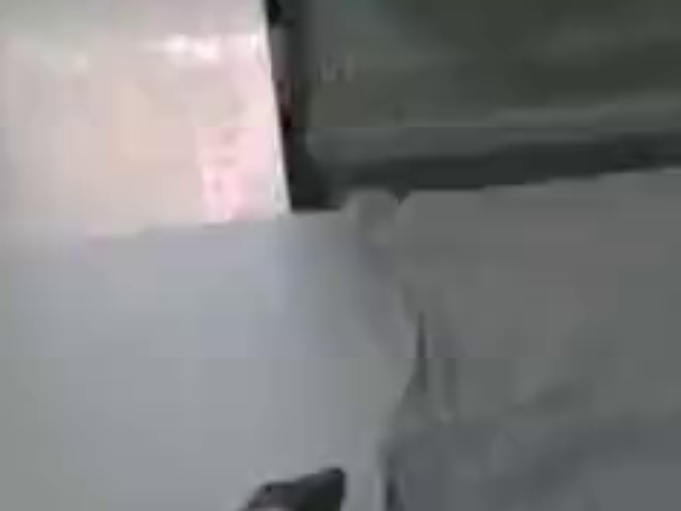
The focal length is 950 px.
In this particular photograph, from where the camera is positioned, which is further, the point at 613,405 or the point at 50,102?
the point at 50,102

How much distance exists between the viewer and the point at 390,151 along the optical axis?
1176 mm

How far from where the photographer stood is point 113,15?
5.635 ft

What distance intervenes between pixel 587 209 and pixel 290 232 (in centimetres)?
19.0

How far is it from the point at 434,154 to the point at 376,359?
76.9 cm

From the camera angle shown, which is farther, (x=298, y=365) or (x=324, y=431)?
(x=298, y=365)

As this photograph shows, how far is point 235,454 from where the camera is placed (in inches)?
14.81

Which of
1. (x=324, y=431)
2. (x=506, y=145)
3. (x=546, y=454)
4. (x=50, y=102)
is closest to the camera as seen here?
(x=546, y=454)

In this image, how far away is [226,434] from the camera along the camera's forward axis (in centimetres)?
39.1

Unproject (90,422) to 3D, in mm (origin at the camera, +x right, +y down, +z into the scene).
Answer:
(-102, 70, 417)

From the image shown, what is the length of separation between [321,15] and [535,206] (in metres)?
0.966

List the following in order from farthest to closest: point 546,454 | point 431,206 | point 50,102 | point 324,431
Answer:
point 50,102 → point 431,206 → point 324,431 → point 546,454

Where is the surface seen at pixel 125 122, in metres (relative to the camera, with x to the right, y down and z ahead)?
(-0.378, -0.239, 1.778)

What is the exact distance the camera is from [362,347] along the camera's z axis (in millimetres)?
451

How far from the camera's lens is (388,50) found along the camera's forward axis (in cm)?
151.8

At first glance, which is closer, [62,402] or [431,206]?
[62,402]

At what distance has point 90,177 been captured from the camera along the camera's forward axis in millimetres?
1814

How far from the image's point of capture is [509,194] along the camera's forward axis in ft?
2.074

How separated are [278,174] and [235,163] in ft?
0.269

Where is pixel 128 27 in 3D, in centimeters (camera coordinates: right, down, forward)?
(-36.2, -39.8, 172.2)

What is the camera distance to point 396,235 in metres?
0.585

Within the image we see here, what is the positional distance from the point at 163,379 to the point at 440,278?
156 mm

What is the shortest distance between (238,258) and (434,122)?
0.653 metres
